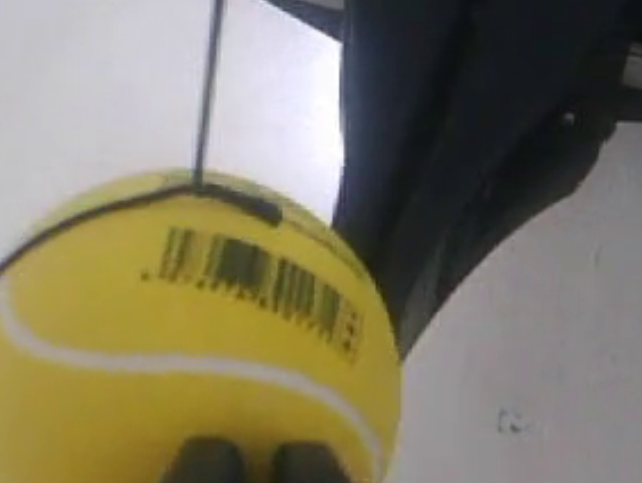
### How far from the camera would you say the ball @ (x=176, y=406) is?
124 mm

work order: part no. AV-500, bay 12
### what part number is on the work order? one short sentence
the part number is AV-500.

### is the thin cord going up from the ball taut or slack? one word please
taut

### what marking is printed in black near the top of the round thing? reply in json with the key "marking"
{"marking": "barcode"}

### Which object has the greater depth, pixel (x=233, y=342) or pixel (x=622, y=388)?
Pixel (x=622, y=388)

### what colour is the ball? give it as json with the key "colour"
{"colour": "yellow"}

